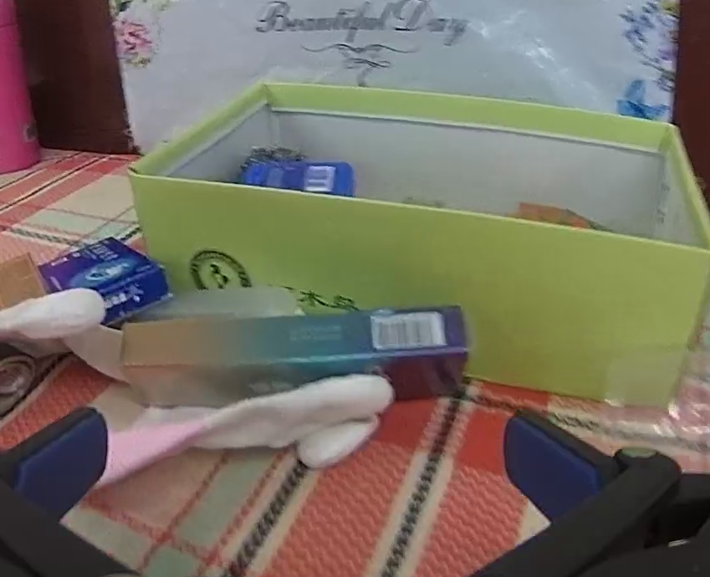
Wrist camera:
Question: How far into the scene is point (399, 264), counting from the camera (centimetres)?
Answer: About 26.9cm

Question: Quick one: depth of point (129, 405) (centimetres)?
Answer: About 27.9cm

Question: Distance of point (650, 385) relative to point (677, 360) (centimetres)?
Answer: About 1.8cm

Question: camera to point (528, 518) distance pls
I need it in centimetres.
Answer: About 22.2cm

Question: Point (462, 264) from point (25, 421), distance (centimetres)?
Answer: About 21.8cm

